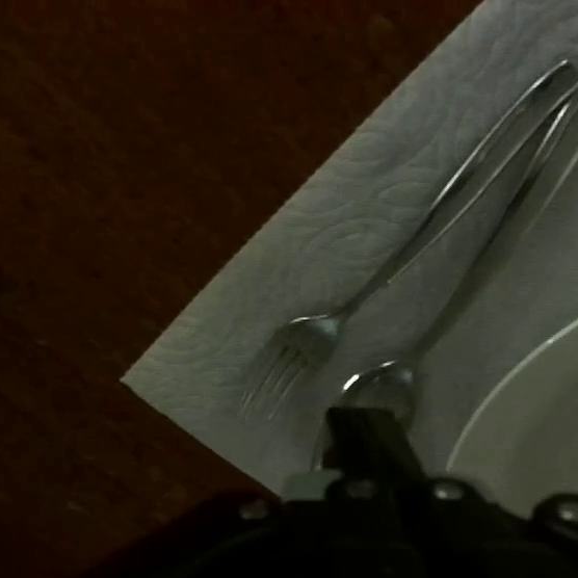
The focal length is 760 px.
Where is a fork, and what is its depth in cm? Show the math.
Position in the image: (301, 344)
Edges: (239, 408), (576, 71)
Span in the image = √((576 - 239)² + (408 - 71)²) = 477 px
Real span ≈ 18.0 cm
Distance = focal length × real span / span in the image = 760 × 18.0 / 477 = 28.7 cm
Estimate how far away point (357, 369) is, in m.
0.32
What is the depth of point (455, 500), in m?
0.12
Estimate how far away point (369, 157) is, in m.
0.28
